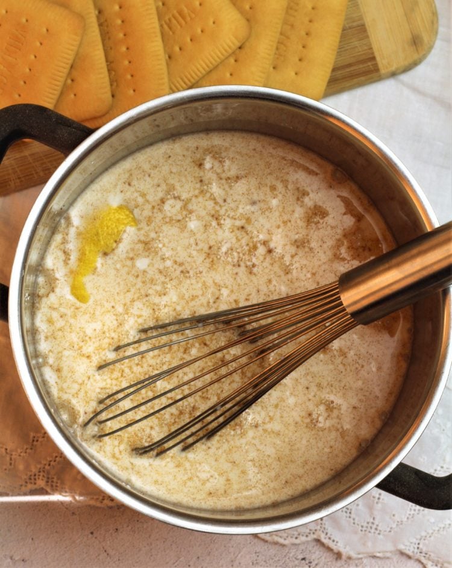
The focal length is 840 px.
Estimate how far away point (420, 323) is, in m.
0.424
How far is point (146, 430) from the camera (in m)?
0.416
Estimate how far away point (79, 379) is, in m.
0.413
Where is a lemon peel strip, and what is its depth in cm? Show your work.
Pixel: (98, 244)
Endpoints: (72, 293), (121, 205)
Apparent span = √((121 - 72)² + (293 - 205)²) = 101 px
Real span ≈ 5.0 cm
Distance from the camera = focal length × real span / apparent span = 840 × 5.0 / 101 = 41.6 cm
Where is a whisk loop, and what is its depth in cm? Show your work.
Pixel: (249, 333)
Endpoints: (85, 424), (340, 302)
Apparent span = √((340 - 85)² + (424 - 302)²) = 283 px
Real span ≈ 13.6 cm
Distance from the camera = focal length × real span / apparent span = 840 × 13.6 / 283 = 40.4 cm
